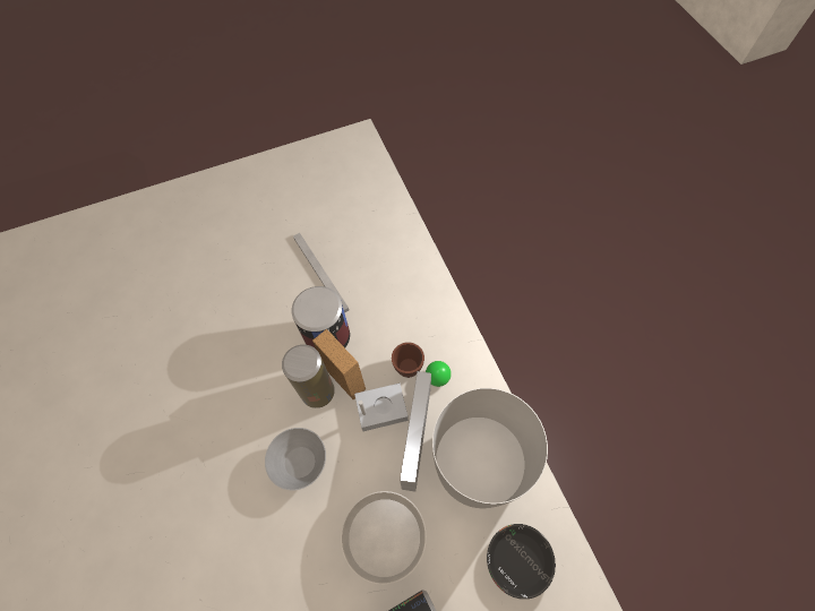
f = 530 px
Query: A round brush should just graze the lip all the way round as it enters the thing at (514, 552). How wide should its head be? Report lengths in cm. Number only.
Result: 8.6
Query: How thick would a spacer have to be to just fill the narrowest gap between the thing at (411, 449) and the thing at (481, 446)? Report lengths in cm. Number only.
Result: 1.5
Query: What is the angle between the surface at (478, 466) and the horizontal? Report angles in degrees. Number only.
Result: 0
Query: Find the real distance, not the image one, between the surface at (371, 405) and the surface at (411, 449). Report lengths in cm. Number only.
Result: 11.5
